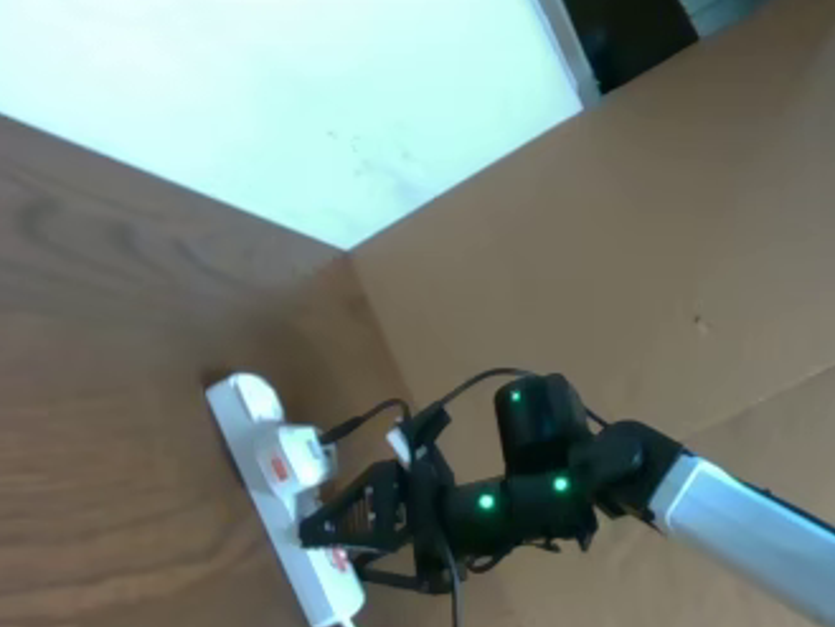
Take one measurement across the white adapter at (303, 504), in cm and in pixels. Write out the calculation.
Actual span ~ 20.6 cm
Opposite edges: (243, 373), (353, 613)
Apparent span = sqrt((353 - 243)**2 + (613 - 373)**2) = 264 px
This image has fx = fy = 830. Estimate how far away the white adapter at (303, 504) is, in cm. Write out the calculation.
Depth = focal length * actual span / apparent span = 830 * 20.6 / 264 = 64.8 cm
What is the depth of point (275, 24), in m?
0.619
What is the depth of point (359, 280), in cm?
107.9
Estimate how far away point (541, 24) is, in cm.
78.7
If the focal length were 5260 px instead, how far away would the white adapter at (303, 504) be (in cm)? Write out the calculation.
Depth = focal length * actual span / apparent span = 5260 * 20.6 / 264 = 410.4 cm
